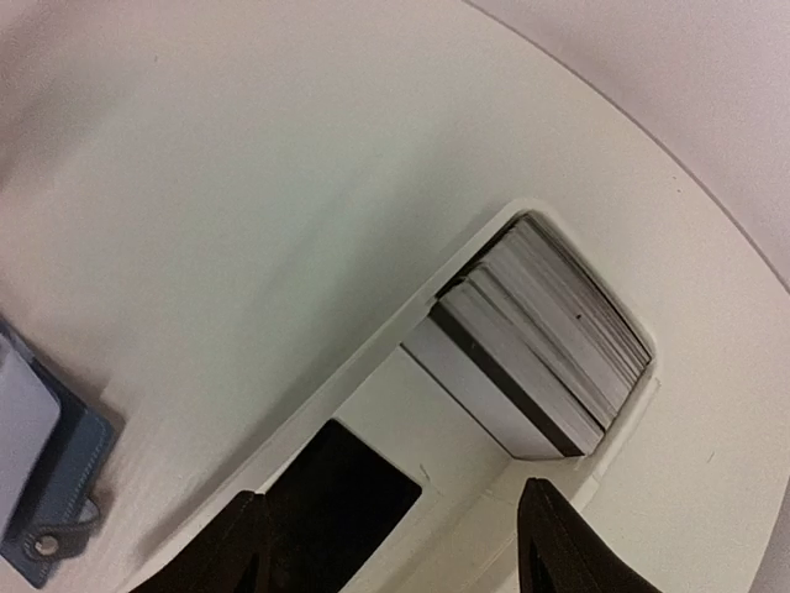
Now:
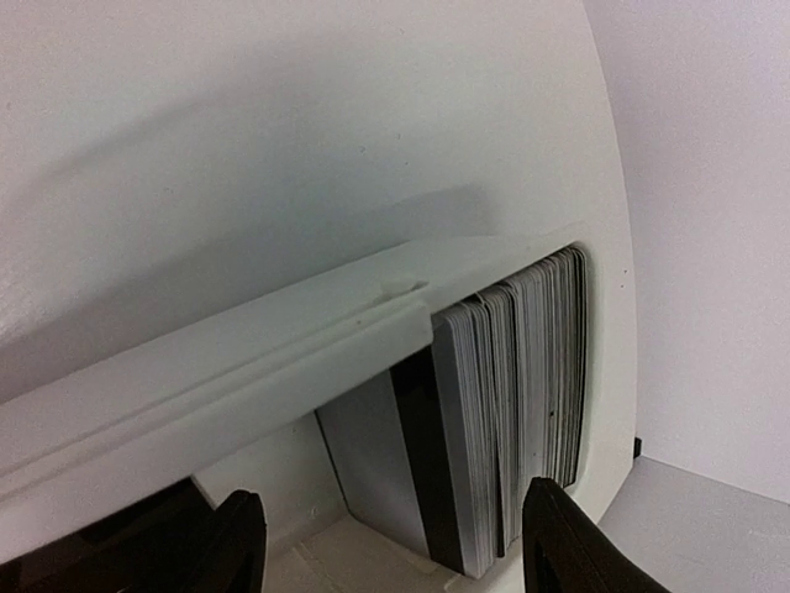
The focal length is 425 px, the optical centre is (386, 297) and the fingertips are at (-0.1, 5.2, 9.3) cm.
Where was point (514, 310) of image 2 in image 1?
[491, 271]
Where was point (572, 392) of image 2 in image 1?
[591, 297]
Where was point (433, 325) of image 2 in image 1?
[429, 305]
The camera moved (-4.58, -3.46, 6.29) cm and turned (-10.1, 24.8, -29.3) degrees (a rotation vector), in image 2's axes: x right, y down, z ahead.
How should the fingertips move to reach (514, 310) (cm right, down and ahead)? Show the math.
In image 1: (491, 271)
Lens distortion: small
With the camera's turn undone = (491, 271) rotated by (10.1, -24.8, 29.3) degrees = (330, 206)
Parallax in x = 330 − 514 = -184 px
Pixels from centre = 330 − 386 = -56 px
Depth = (focal length × move right − pixels from centre × move ahead) / parallax = (425 × (-4.58) − (-56) × 6.29) / (-184) = (-1946.5 − (-352.24)) / (-184) = -1594.26 / (-184) = 8.7 cm
Right of the camera = (x − centre x) × depth / focal length = (514 − 386) × 8.7 / 425 = 2.6 cm
Down from the camera = (y − centre y) × depth / focal length = (310 − 297) × 8.7 / 425 = 0.3 cm
From the fingertips = (right, down, depth) − fingertips = (2.6, 0.3, 8.7) − (-0.1, 5.2, 9.3) = (2.7, -4.9, -0.6) cm
Between the fingers? no
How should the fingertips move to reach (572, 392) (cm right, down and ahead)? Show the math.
In image 1: (591, 297)
Lens distortion: large, but it has little effect on this depth
With the camera's turn undone = (591, 297) rotated by (10.1, -24.8, 29.3) degrees = (395, 274)
Parallax in x = 395 − 572 = -177 px
Pixels from centre = 395 − 386 = 9 px
Depth = (focal length × move right − pixels from centre × move ahead) / parallax = (425 × (-4.58) − 9 × 6.29) / (-177) = (-1946.5 − 56.61) / (-177) = -2003.11 / (-177) = 11.3 cm
Right of the camera ≈ 5.4 cm
Down from the camera ≈ 2.8 cm
From the fingertips = (right, down, depth) − fingertips = (5.4, 2.8, 11.3) − (-0.1, 5.2, 9.3) = (5.5, -2.4, 2.0) cm
Between the fingers? no
